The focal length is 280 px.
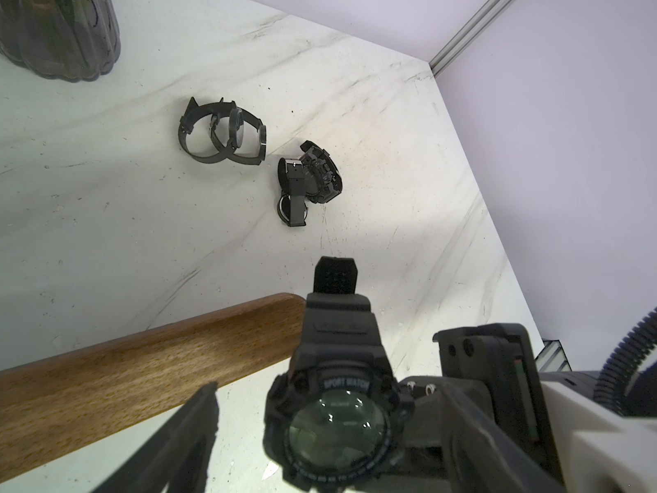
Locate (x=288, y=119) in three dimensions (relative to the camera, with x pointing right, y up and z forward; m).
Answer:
(-0.059, 0.176, 0.409)

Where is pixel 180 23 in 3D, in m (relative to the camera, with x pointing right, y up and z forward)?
(-0.192, 0.271, 0.359)

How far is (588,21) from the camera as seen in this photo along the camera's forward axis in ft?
1.70

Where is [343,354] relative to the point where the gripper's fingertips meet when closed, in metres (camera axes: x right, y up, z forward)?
(0.004, 0.013, 0.004)

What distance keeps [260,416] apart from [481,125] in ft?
2.48

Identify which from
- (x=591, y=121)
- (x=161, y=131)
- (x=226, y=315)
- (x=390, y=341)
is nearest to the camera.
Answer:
(x=226, y=315)

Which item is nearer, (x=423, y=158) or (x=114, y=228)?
(x=114, y=228)

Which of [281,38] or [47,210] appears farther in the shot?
[281,38]

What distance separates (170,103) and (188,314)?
22.8 cm

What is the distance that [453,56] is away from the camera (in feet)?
2.32

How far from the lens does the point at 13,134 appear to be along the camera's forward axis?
240 mm

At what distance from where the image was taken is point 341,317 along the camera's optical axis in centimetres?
11.6

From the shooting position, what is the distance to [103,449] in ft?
0.71

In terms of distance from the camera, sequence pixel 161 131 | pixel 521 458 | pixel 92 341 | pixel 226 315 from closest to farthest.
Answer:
pixel 521 458, pixel 226 315, pixel 92 341, pixel 161 131

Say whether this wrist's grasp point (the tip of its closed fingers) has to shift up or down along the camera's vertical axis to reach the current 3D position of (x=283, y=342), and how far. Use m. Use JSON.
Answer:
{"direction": "down", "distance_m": 0.024}

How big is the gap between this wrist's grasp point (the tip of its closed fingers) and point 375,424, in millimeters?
19

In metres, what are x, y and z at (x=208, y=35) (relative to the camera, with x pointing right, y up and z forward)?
(-0.163, 0.269, 0.376)

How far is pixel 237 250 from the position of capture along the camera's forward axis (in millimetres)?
314

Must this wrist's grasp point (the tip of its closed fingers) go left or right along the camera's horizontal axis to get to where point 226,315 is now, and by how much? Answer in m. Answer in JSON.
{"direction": "left", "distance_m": 0.076}

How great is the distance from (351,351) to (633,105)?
0.73 metres

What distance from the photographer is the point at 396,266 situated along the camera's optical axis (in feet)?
1.44

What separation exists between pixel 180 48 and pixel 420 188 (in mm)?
432

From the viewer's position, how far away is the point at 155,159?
0.971ft

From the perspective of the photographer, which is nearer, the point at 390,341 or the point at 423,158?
the point at 390,341

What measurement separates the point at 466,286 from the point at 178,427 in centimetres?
54.4

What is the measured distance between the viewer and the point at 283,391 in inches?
3.84

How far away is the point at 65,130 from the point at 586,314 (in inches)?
35.83
